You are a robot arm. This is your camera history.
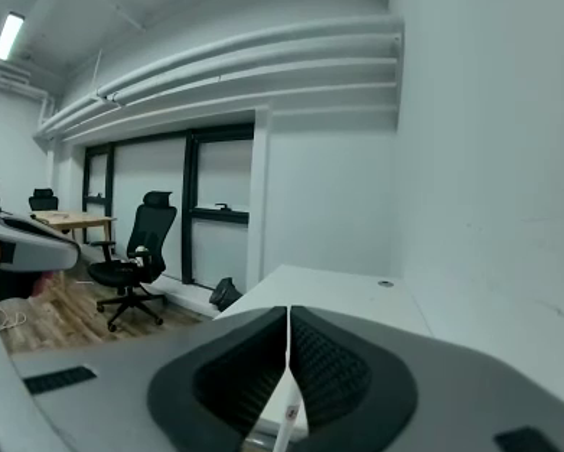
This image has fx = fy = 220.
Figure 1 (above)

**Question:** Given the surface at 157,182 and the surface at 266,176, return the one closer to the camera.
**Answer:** The surface at 266,176.

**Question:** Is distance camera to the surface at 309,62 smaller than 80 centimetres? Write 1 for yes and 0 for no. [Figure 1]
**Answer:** 0

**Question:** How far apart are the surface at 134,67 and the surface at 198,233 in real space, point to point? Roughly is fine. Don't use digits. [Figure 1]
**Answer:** Two hundred fourteen centimetres.

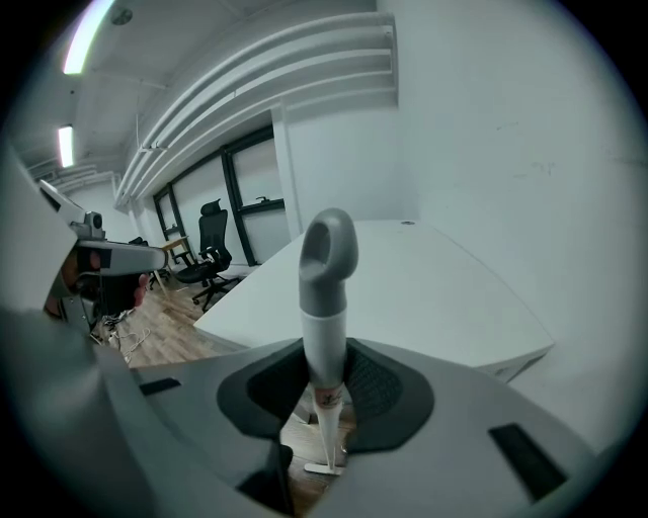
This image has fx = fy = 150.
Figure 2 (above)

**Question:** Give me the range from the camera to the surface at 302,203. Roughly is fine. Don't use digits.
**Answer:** One hundred thirty-eight centimetres.

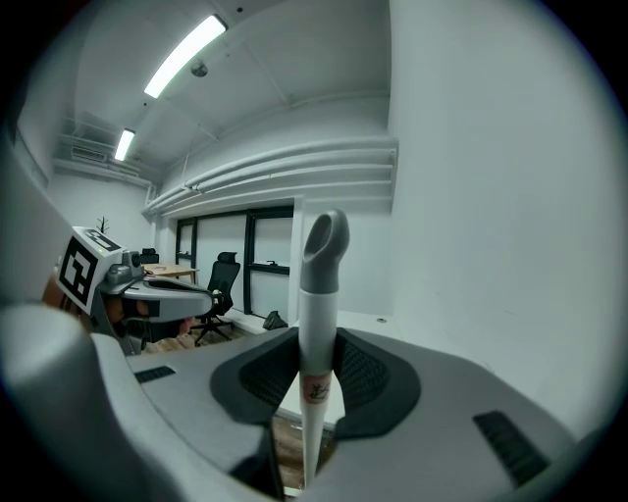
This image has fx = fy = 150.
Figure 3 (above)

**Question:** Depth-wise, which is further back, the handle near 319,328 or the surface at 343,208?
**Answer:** The surface at 343,208.

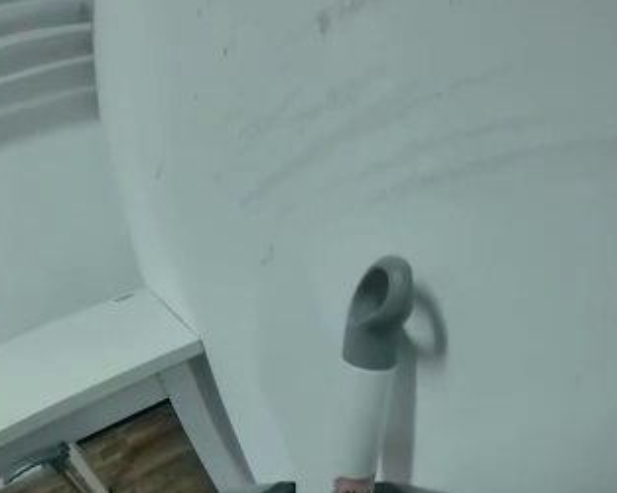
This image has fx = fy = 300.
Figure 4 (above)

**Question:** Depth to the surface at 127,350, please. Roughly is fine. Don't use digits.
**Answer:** Forty-six centimetres.

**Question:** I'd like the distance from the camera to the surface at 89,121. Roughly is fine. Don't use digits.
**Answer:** One hundred thirty-eight centimetres.

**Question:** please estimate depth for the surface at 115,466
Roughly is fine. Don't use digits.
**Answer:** One hundred eight centimetres.

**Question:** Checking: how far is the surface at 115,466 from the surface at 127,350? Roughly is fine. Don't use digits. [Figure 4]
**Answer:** One hundred twenty-five centimetres.

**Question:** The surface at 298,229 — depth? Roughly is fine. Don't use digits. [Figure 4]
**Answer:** Fifteen centimetres.

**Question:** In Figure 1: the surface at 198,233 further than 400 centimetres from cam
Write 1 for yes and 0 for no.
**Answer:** 0

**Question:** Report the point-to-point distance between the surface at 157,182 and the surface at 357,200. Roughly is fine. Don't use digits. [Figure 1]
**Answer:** Two hundred thirty centimetres.

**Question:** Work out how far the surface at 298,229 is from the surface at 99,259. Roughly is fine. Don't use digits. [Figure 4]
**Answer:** One hundred sixty-five centimetres.

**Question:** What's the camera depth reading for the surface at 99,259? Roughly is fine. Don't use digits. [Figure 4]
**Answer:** One hundred forty-one centimetres.

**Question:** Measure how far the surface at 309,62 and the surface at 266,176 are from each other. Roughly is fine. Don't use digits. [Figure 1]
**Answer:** Ninety-one centimetres.

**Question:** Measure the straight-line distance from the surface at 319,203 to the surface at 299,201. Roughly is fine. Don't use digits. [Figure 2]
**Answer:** Twenty centimetres.

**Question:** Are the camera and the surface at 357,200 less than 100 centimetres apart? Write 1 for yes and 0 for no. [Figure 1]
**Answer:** 0

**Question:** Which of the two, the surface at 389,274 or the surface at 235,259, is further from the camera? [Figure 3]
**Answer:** The surface at 235,259.

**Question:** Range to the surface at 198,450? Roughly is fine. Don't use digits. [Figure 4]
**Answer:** Forty-five centimetres.

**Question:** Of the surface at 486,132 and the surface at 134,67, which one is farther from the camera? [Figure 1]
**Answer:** The surface at 134,67.

